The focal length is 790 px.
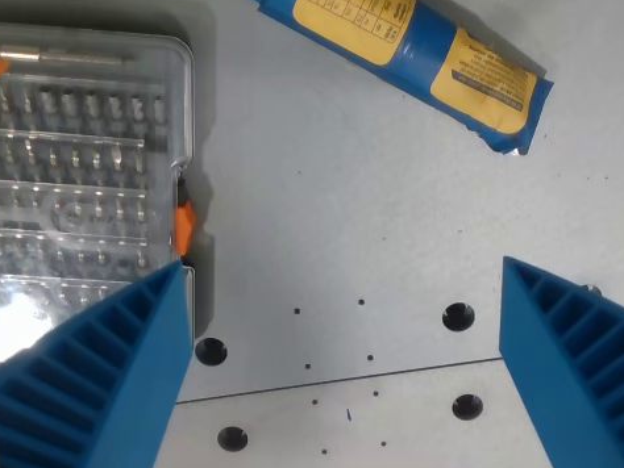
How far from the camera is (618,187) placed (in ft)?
1.33

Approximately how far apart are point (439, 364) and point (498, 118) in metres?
0.15

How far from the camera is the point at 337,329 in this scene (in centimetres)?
44.3

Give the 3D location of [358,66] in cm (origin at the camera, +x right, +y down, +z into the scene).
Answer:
(2.3, -8.1, 38.9)

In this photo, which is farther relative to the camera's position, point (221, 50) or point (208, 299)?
point (208, 299)

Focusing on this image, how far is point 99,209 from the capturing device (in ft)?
1.31

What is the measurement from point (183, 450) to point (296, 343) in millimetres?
100

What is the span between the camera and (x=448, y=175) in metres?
0.41

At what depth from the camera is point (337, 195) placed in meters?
0.41

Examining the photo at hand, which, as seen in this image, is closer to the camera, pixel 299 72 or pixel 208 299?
pixel 299 72

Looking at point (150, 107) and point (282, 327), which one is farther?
point (282, 327)

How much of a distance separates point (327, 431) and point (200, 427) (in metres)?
0.07

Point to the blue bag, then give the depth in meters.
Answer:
(392,37), 0.356 meters

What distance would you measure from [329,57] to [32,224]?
6.61 inches

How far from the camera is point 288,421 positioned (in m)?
0.47

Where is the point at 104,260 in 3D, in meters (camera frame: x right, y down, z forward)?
(-0.105, 0.014, 0.410)

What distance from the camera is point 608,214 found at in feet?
1.35

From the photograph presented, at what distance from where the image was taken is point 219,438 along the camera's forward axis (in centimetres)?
47.2
